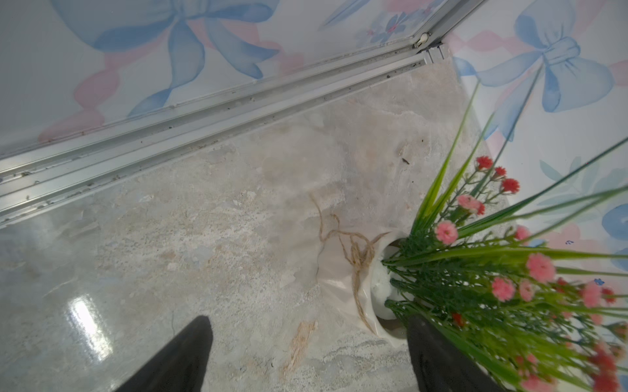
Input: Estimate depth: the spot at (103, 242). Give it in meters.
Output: 0.17 meters.
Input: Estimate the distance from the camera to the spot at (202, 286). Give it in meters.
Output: 0.19 meters.
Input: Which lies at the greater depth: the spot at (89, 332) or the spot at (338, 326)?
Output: The spot at (338, 326).
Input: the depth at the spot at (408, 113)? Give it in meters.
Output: 0.30 meters.
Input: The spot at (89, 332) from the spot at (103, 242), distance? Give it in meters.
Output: 0.06 meters.
